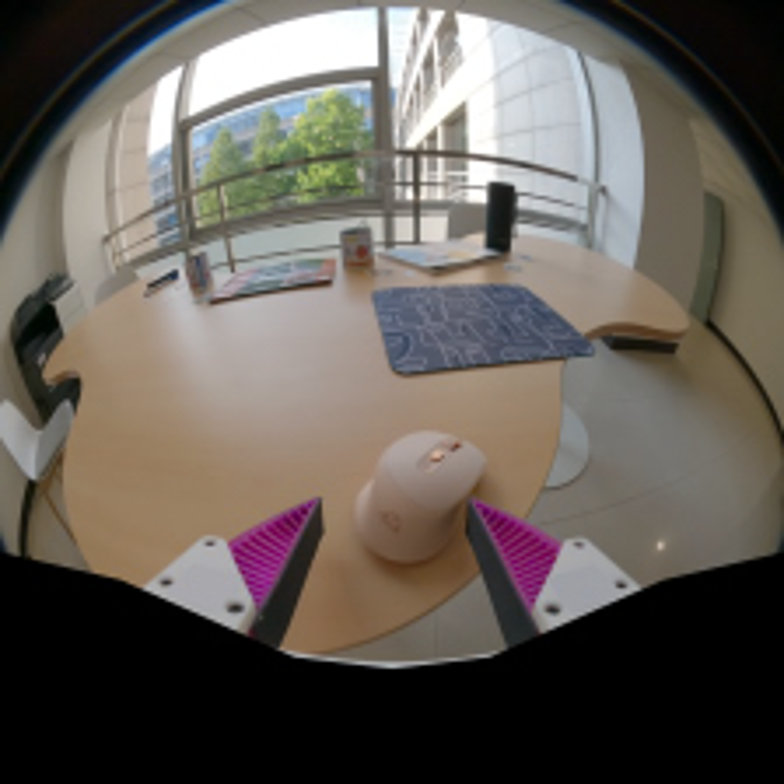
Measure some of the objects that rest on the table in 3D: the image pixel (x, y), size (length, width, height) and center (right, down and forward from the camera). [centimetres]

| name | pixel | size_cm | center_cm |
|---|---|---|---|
| beige computer mouse | [411, 509] | [9.3, 6.4, 4.4] | [1.8, 6.9, 19.7] |

